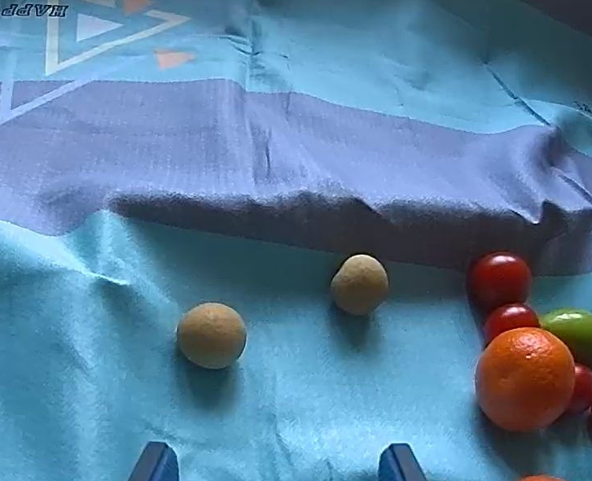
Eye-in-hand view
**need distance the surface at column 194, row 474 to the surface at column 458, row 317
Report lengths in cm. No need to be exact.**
15 cm

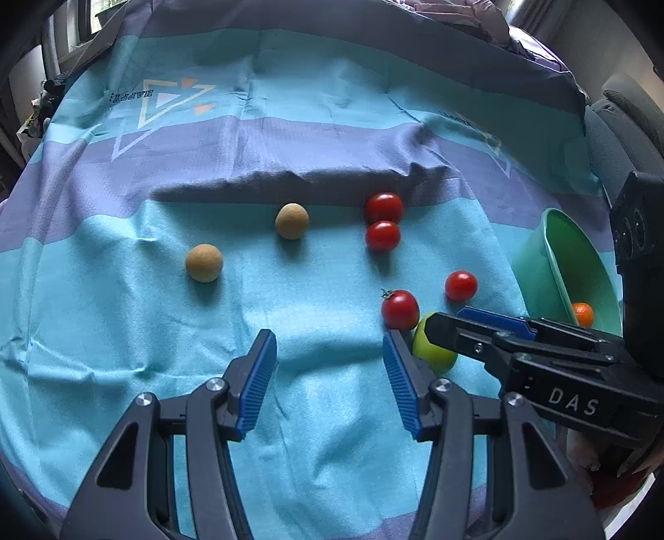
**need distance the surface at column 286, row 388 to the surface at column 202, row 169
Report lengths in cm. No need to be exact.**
19 cm

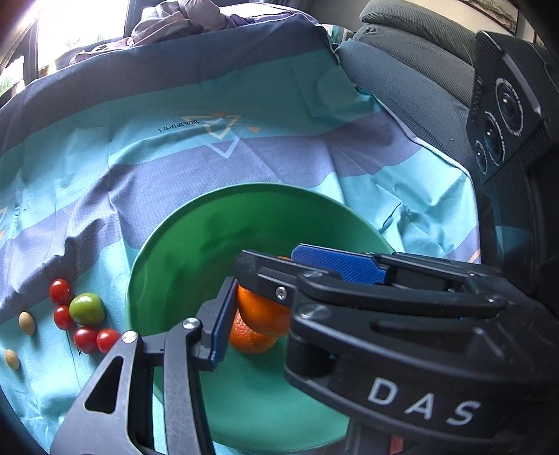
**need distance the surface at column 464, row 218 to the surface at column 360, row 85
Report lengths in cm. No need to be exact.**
47 cm

